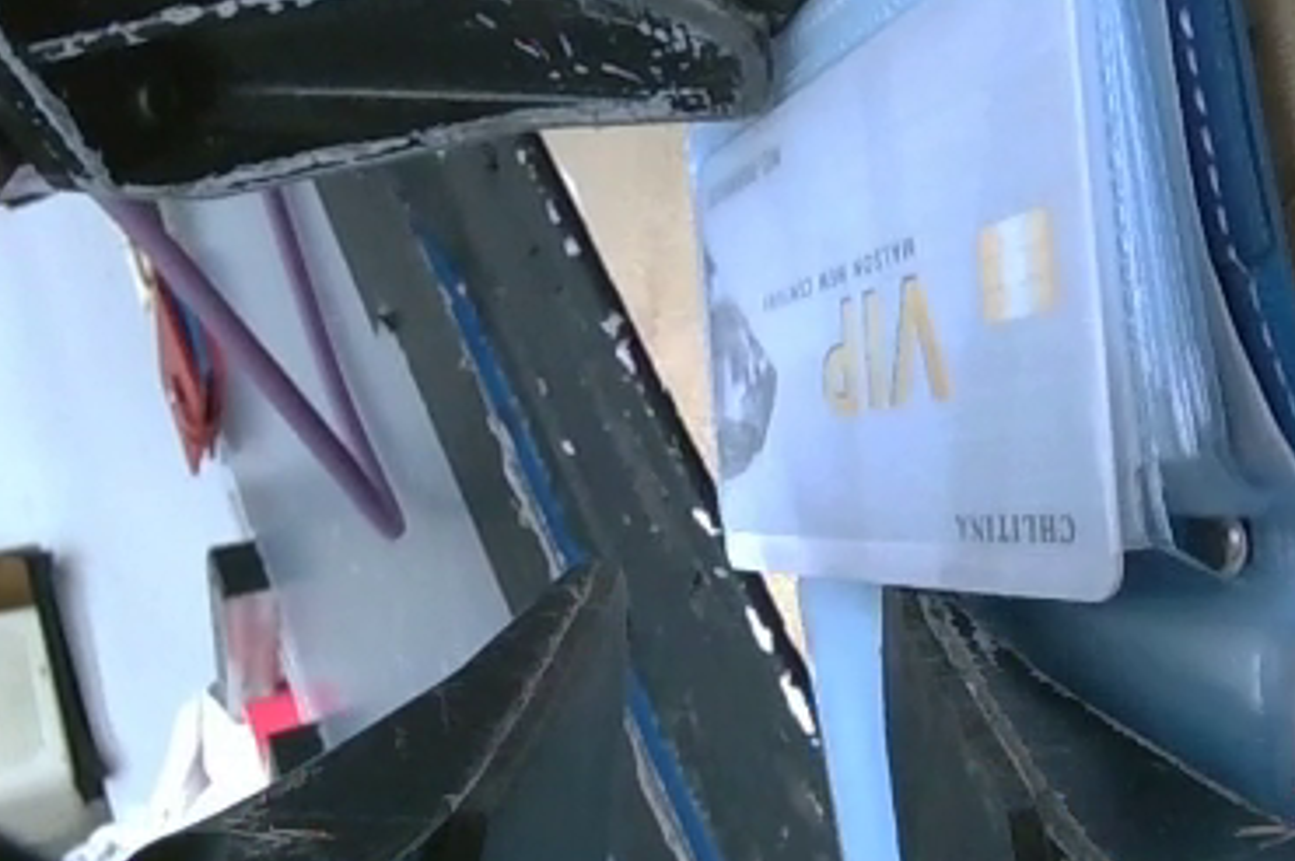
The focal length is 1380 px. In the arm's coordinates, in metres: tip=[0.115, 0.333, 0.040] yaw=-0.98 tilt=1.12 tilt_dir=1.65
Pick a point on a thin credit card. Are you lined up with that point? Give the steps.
Thin credit card: at (897, 229)
Going straight down, the gripper lands at: (824, 567)
Gap right in the picture: about 0.008 m
Gap up in the picture: about 0.040 m
Picture right, in the arm's axes = (cos(yaw), sin(yaw)) = (cos(-0.98), sin(-0.98)) = (0.557, -0.830)
Picture up, in the arm's axes = (-sin(yaw), cos(yaw)) = (0.830, 0.557)
Move = gap right * picture right + gap up * picture up = 0.008 * (0.557, -0.830) + 0.040 * (0.830, 0.557) = (0.038, 0.016) m
Target = tip + move = (0.115, 0.333) + (0.038, 0.016) = (0.153, 0.349) m
Distance to move = sqrt(0.038^2 + 0.016^2) = 0.041 m
Lined up (within 0.02 m)? 0.041 >= 0.02, so no
